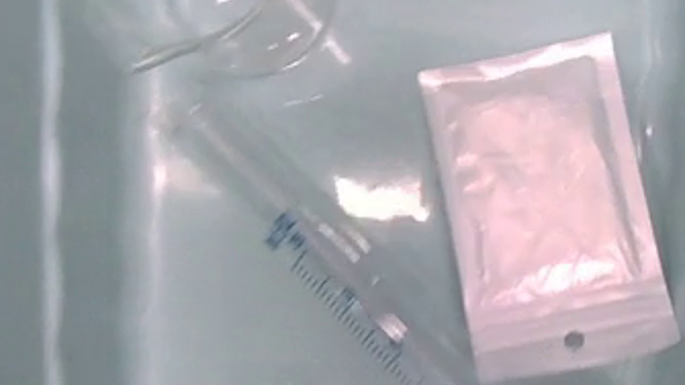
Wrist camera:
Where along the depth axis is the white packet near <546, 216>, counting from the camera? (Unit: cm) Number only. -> 27.5
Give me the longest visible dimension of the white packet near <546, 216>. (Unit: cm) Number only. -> 9.8
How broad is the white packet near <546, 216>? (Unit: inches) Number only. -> 2.4
